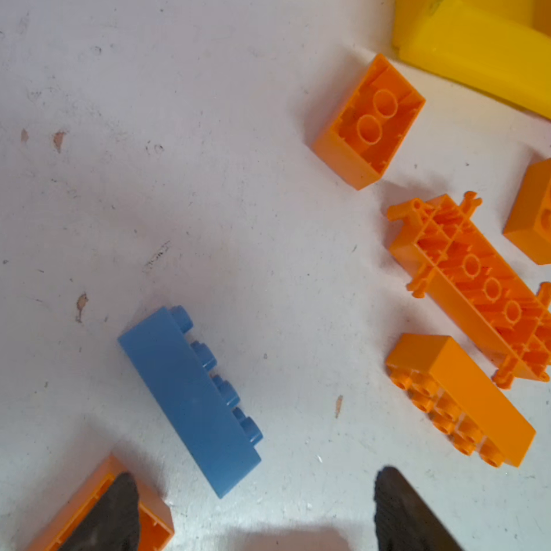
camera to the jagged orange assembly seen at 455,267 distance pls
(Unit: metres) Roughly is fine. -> 0.19 m
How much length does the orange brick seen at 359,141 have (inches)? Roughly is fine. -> 2 in
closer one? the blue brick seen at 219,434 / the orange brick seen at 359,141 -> the blue brick
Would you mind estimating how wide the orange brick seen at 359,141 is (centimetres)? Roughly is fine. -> 3 cm
